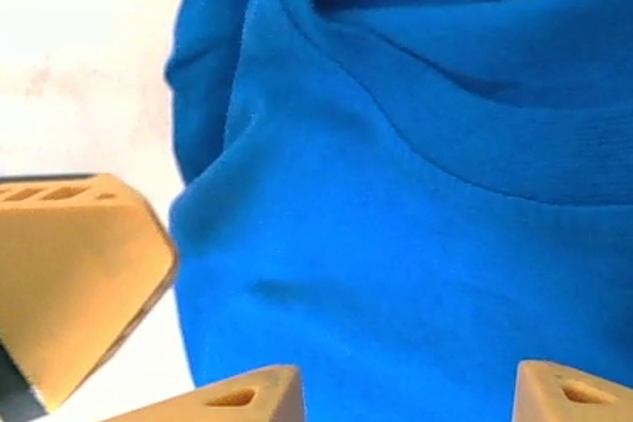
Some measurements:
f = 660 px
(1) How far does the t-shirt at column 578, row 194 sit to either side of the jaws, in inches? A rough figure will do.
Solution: 1in to the right.
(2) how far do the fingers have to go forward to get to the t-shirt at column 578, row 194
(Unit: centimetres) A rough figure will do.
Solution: 3cm.
